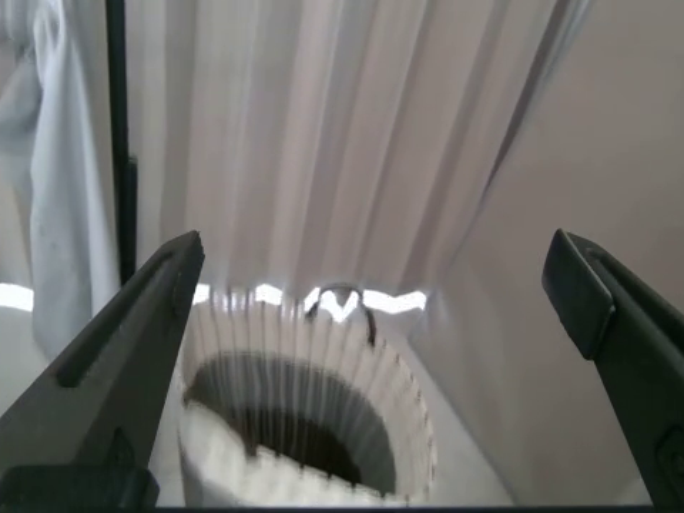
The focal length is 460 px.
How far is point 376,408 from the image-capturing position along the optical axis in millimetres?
877

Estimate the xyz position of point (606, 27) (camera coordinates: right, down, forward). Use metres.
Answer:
(0.631, -0.545, 1.078)

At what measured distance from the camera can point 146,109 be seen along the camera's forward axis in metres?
1.18

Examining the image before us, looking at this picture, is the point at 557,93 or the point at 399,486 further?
the point at 557,93

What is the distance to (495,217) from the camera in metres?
1.37

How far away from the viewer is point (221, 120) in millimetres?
1255

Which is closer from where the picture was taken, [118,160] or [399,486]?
[118,160]

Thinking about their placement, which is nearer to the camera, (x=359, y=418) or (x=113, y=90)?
(x=113, y=90)

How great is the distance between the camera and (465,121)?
4.926ft

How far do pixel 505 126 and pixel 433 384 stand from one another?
2.963ft

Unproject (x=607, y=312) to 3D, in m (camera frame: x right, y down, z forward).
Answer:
(0.090, 0.019, 0.153)

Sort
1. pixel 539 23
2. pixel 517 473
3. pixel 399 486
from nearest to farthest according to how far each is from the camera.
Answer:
1. pixel 399 486
2. pixel 517 473
3. pixel 539 23

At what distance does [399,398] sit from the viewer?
812mm

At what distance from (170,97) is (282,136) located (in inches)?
12.58

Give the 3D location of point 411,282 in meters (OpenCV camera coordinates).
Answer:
(0.277, 0.105, 1.836)

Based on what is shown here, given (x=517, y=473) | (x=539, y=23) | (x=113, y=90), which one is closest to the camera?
(x=113, y=90)

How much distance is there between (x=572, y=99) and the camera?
3.779 ft

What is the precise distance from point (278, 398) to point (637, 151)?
0.95 meters

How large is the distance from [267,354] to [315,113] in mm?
709

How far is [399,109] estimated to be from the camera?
1392mm

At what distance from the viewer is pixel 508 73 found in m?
1.46

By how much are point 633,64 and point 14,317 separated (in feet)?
5.64

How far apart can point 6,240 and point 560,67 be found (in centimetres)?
160.9
